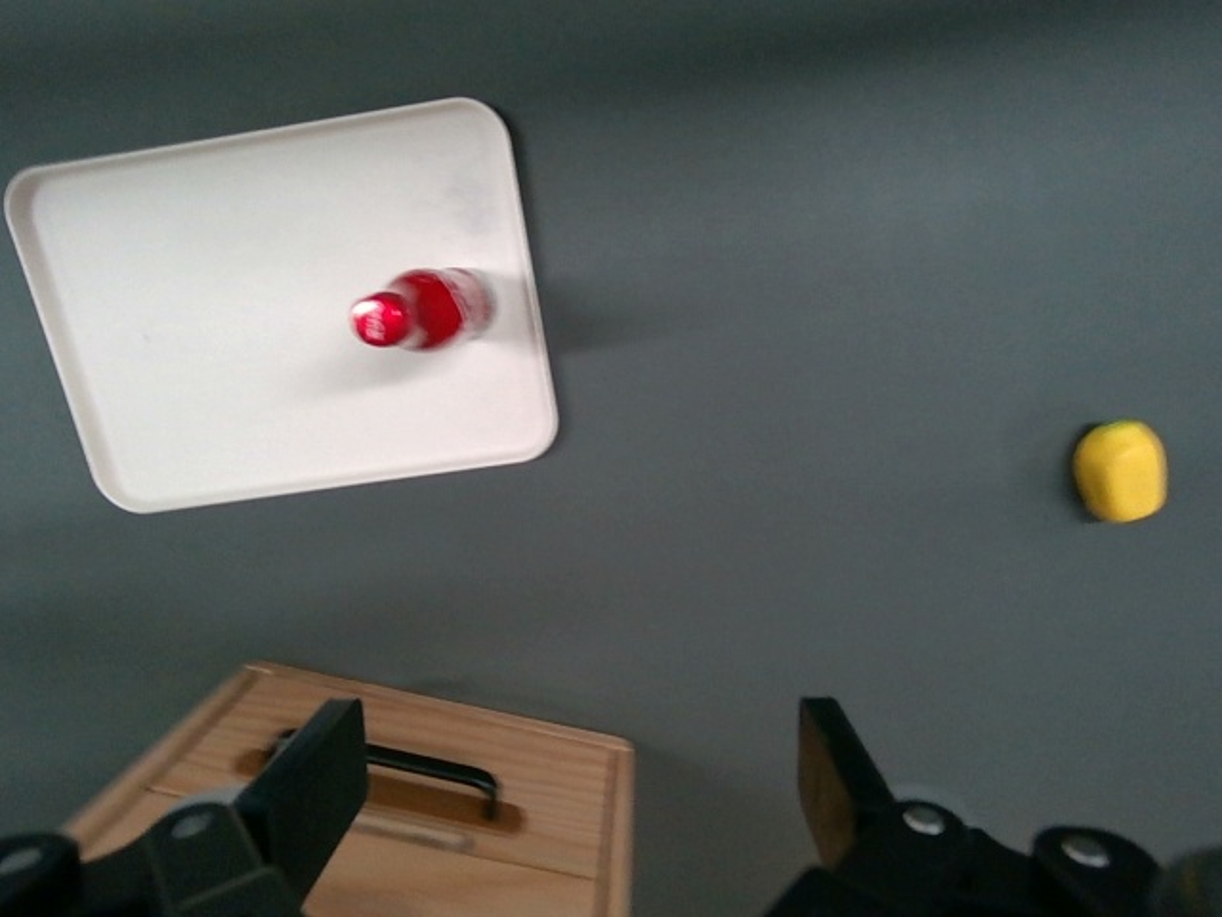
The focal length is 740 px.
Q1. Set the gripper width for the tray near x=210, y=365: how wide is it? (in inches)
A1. 10.6 in

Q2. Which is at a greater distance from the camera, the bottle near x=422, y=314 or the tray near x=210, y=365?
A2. the tray

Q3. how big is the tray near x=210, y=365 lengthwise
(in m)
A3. 0.379 m

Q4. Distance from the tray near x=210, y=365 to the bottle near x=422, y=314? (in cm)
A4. 26.0 cm

